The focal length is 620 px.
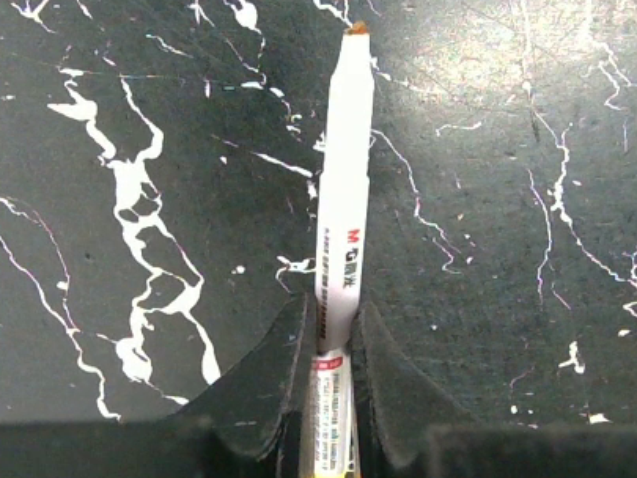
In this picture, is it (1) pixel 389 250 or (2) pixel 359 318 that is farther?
(1) pixel 389 250

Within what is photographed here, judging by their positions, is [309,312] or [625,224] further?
[625,224]

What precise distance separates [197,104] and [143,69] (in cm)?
1.7

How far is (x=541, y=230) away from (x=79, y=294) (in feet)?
0.510

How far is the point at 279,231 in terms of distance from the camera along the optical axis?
198 mm

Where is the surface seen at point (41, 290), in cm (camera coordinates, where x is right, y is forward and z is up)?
(-9.4, 21.3, -1.7)

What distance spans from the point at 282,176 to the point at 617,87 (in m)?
0.100

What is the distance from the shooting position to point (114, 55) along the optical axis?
0.562 ft

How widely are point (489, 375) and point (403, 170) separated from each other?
0.295 ft

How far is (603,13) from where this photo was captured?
16.0 centimetres

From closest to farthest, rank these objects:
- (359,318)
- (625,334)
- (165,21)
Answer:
(359,318)
(165,21)
(625,334)

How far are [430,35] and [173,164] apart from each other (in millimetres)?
84

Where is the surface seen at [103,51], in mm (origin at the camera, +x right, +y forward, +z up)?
(-59, 171, 52)

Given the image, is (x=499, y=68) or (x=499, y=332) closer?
(x=499, y=68)

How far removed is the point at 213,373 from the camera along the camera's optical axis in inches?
9.05

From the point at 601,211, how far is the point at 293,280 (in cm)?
10.1

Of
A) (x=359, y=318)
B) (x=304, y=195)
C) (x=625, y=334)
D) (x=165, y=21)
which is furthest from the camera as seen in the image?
(x=625, y=334)

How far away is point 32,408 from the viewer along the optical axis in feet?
0.793

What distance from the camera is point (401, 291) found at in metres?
0.208

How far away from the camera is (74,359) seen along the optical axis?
22.9cm

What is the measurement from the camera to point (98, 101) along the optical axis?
17.8 cm

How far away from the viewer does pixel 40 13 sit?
16.6 centimetres

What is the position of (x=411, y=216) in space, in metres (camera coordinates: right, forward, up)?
(0.029, 0.194, 0.007)
